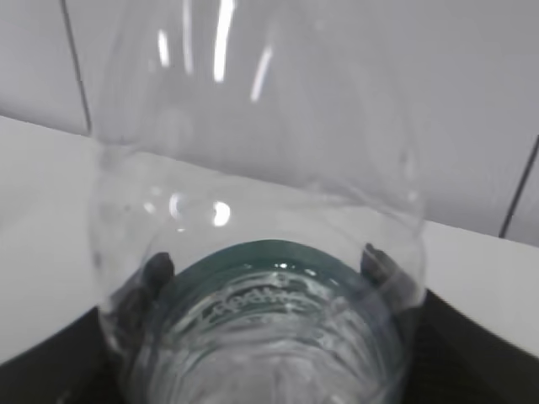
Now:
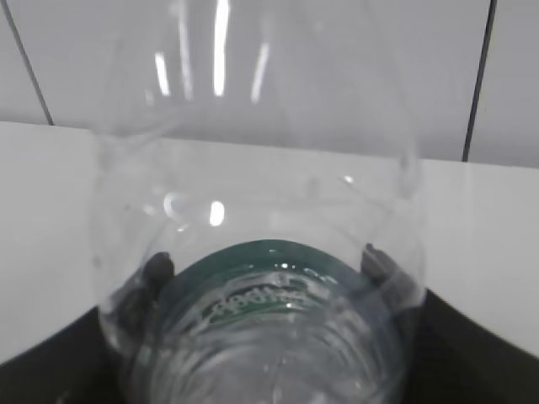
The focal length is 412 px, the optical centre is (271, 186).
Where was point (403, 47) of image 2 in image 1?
[457, 122]
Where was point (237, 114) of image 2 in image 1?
[279, 159]
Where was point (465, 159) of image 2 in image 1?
[502, 236]
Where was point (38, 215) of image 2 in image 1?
[75, 237]
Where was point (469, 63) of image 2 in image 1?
[522, 147]
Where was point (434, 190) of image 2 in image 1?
[472, 267]
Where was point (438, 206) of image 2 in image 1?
[475, 286]
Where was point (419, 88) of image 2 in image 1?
[467, 162]
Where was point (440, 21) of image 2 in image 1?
[499, 104]
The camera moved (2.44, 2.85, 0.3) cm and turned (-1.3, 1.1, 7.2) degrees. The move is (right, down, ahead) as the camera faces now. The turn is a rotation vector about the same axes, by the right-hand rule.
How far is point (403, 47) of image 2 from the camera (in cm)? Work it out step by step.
In image 1: (457, 122)
Lens distortion: small
With the camera's turn undone = (457, 122) rotated by (1.3, -1.1, -7.2) degrees = (438, 91)
Shift in y = 91 − 47 = 44 px
Pixels from centre = 91 − 186 = -95 px
Depth = (focal length × move down − pixels from centre × move ahead) / shift = (412 × 2.85 − (-95) × 0.3) / 44 = (1174.2 − (-28.5)) / 44 = 1202.7 / 44 = 27.3 cm
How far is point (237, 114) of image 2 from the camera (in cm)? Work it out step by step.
In image 1: (279, 159)
Lens distortion: small
With the camera's turn undone = (279, 159) rotated by (1.3, -1.1, -7.2) degrees = (267, 149)
Shift in y = 149 − 114 = 35 px
Pixels from centre = 149 − 186 = -37 px
Depth = (focal length × move down − pixels from centre × move ahead) / shift = (412 × 2.85 − (-37) × 0.3) / 35 = (1174.2 − (-11.1)) / 35 = 1185.3 / 35 = 33.9 cm
